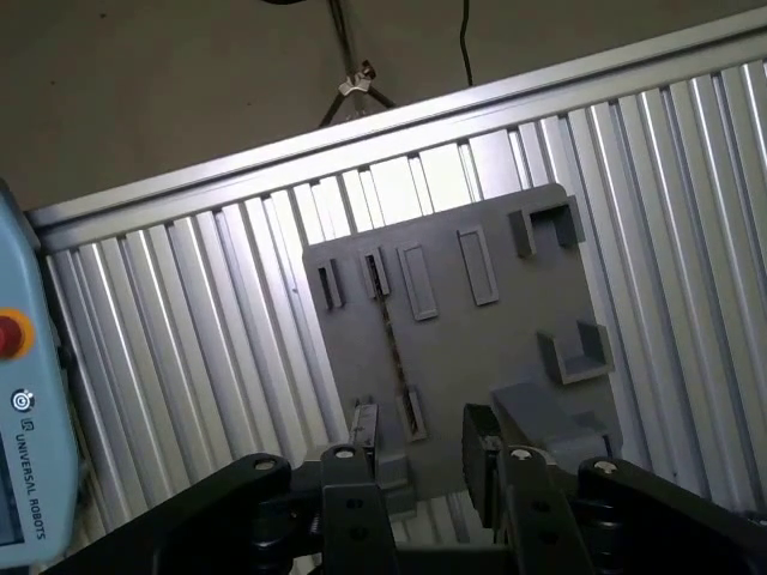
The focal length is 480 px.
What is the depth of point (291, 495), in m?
0.107
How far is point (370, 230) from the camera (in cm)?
36.0
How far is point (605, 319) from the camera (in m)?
0.368
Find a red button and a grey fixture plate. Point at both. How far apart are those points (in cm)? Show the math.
Red button: pixel (12, 336), depth ≈ 32.5 cm
Grey fixture plate: pixel (475, 298), depth ≈ 35.6 cm
Difference in the image plane ≈ 32.7 cm
Depth difference = 35.6 - 32.5 = 3.1 cm
Distance = √(difference in the image plane² + depth difference²) = √(32.7² + 3.1²) = 32.8 cm
